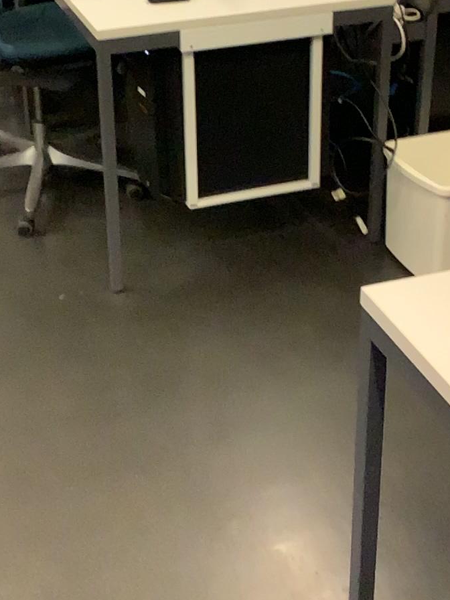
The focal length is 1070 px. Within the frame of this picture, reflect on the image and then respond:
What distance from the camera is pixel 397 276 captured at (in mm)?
2909

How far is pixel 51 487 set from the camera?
222 cm

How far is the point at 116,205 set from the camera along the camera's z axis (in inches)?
125

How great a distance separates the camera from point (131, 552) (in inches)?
81.4

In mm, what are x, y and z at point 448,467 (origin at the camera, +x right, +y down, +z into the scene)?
(441, 326, 2200)

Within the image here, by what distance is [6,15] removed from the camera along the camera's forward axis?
119 inches

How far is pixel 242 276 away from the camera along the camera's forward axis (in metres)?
2.92

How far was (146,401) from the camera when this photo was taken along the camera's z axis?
246cm

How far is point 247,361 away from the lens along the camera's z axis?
2587 millimetres

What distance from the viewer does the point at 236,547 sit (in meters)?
2.08
